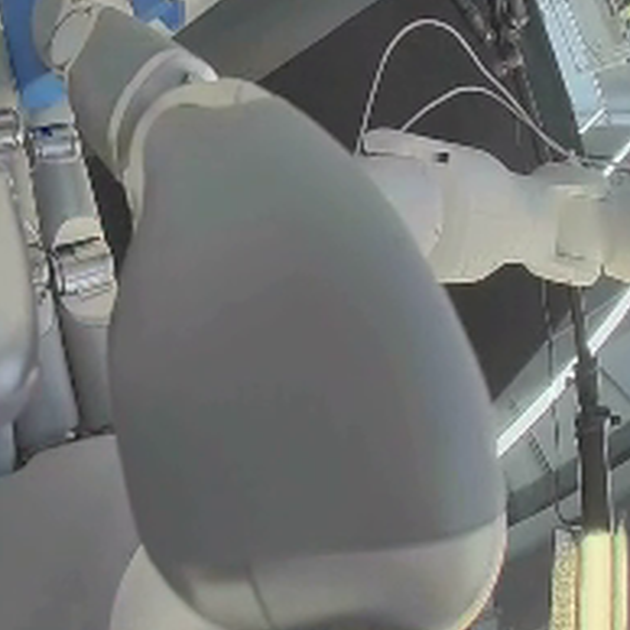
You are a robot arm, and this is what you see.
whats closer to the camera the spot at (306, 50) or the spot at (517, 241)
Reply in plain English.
The spot at (517, 241) is nearer the lens.
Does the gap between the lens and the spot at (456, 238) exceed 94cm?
No.
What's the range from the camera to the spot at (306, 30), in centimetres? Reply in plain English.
Close to 58.3cm.
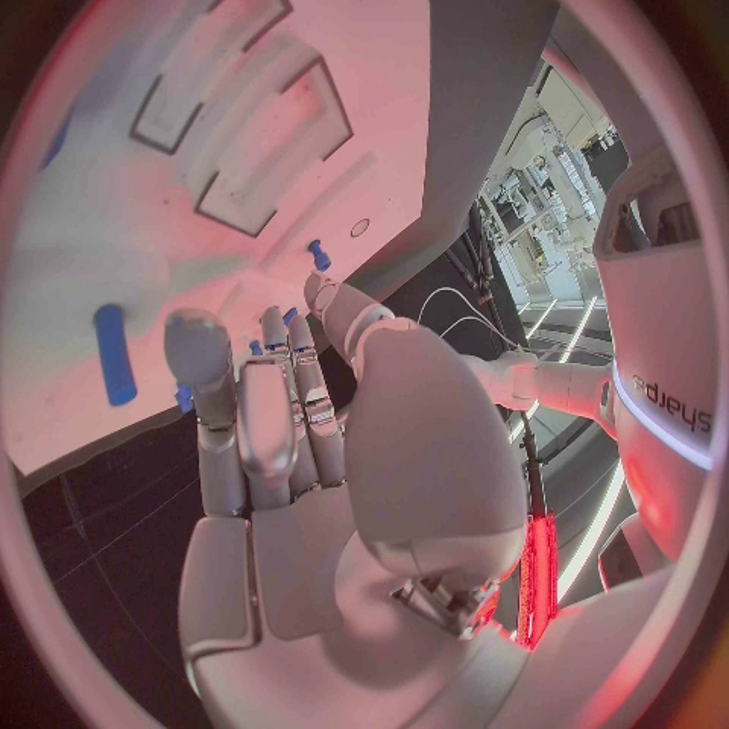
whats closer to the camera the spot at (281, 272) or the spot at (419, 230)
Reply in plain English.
The spot at (281, 272) is nearer the lens.
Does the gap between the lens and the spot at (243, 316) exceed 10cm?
Yes.
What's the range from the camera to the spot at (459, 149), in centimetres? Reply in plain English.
Close to 15.6cm.
